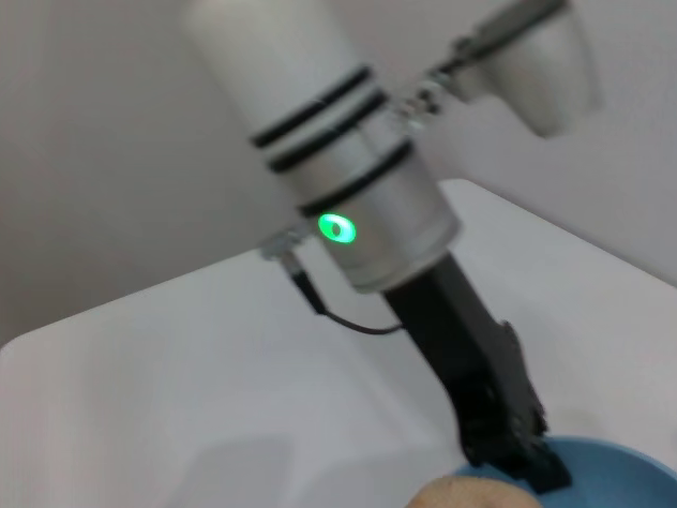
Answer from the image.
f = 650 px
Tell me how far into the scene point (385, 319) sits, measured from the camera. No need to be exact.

25 in.

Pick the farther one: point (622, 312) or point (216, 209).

Point (216, 209).

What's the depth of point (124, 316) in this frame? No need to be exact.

29 in.

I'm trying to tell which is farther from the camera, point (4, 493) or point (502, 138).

Point (502, 138).

